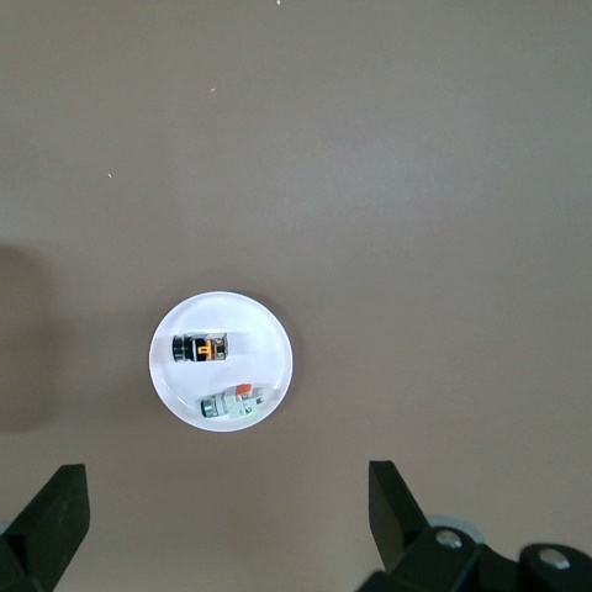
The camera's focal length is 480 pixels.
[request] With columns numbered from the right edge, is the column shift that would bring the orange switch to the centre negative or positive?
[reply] Negative
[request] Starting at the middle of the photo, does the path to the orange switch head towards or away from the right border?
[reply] Away from
